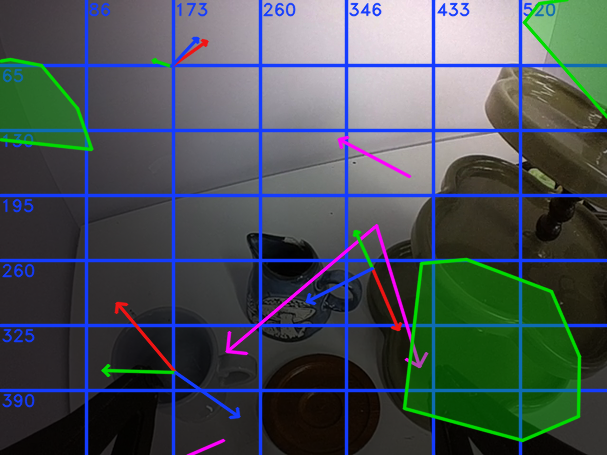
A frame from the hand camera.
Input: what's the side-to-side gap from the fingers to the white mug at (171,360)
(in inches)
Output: 4.4 inches left
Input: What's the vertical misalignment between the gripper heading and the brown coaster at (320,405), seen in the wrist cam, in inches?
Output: 7.1 inches down
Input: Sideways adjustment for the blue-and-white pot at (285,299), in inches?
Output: 0.3 inches left
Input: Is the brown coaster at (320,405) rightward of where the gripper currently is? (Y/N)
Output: Y
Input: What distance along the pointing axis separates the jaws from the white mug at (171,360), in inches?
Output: 4.8 inches
